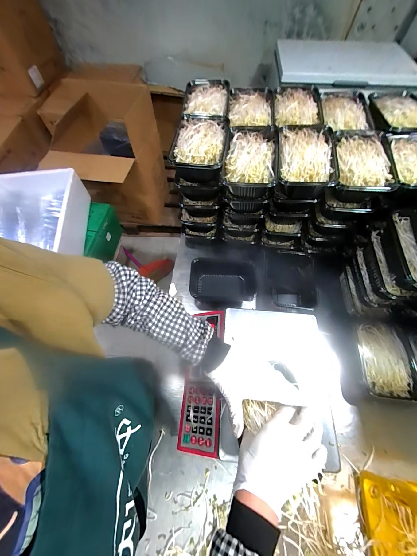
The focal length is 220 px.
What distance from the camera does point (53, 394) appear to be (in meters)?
0.175

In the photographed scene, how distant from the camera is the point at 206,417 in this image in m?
0.461

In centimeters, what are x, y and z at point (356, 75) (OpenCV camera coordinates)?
(85.4, -116.9, 125.8)

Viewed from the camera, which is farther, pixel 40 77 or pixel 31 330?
pixel 40 77

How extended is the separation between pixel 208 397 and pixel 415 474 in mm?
483

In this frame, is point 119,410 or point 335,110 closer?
point 119,410

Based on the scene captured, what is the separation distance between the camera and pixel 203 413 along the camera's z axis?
1.537 ft

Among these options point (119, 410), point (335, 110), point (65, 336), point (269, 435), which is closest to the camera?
point (65, 336)

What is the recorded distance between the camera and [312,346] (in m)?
0.501

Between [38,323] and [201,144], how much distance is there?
0.458 metres

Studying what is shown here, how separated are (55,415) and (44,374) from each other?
35mm

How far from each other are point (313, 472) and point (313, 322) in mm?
295

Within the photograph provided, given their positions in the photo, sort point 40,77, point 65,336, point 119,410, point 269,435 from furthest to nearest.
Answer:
point 40,77
point 269,435
point 119,410
point 65,336

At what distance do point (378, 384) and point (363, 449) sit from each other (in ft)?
0.508

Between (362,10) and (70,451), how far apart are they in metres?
2.644

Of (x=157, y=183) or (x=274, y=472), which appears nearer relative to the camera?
(x=274, y=472)

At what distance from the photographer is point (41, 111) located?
147.7 centimetres

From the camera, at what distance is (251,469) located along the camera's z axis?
28.4 centimetres

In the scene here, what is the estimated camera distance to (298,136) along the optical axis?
1.638 feet

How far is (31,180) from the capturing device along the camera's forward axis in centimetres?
107.7

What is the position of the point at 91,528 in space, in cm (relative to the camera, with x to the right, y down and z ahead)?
(-9.5, 20.4, 17.7)

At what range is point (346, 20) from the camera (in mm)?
1398

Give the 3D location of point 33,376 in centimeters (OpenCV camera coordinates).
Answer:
(-12.9, 7.3, 16.0)
